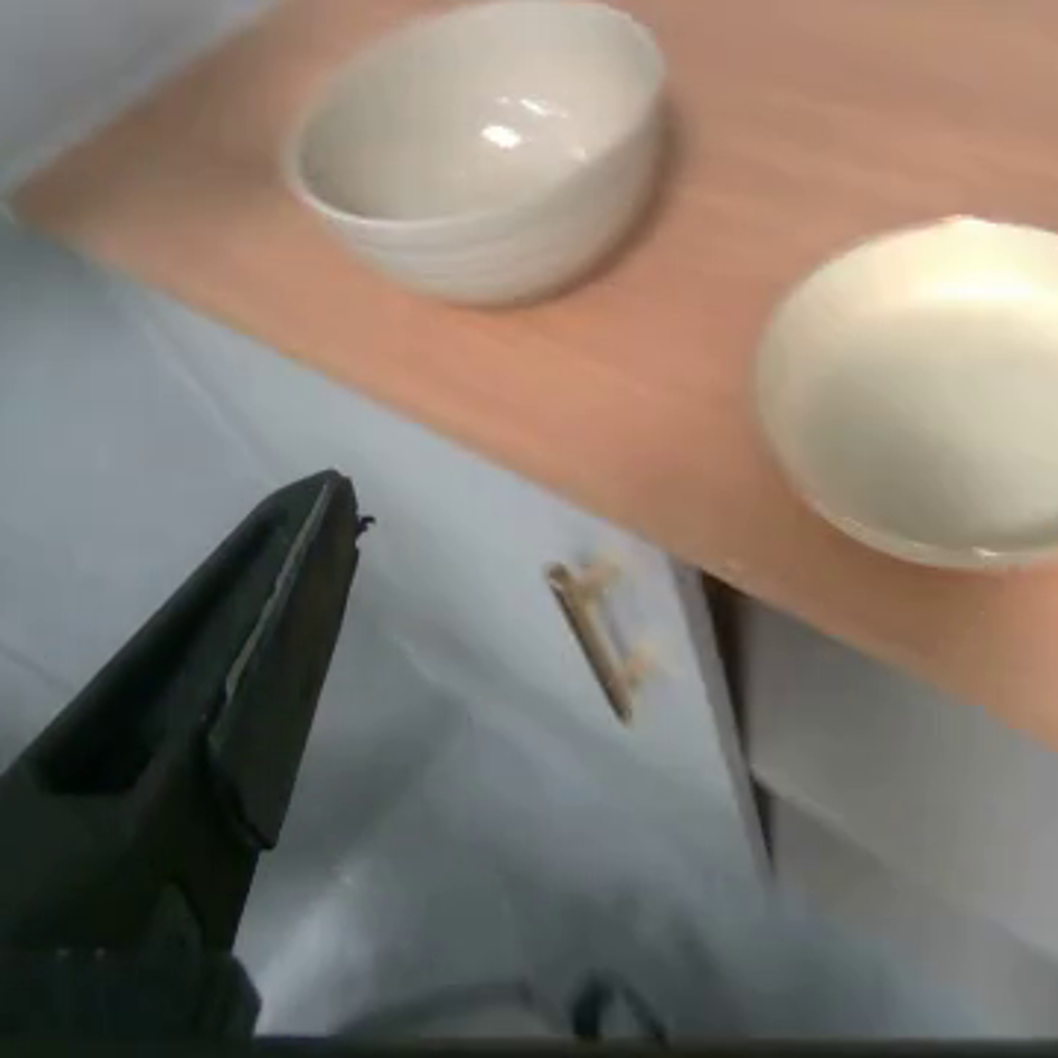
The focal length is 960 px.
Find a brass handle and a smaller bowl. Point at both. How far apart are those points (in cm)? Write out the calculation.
Brass handle: at (580, 586), depth ≈ 46.8 cm
Smaller bowl: at (474, 145), depth ≈ 44.5 cm
Gap in the image plane ≈ 21.2 cm
Depth gap = 46.8 - 44.5 = 2.3 cm
Straight-line distance = sqrt(gap in the image plane^2 + depth gap^2) = sqrt(21.2^2 + 2.3^2) = 21.3 cm
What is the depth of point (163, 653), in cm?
8.8
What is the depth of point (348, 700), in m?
0.99
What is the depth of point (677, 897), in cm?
103.0
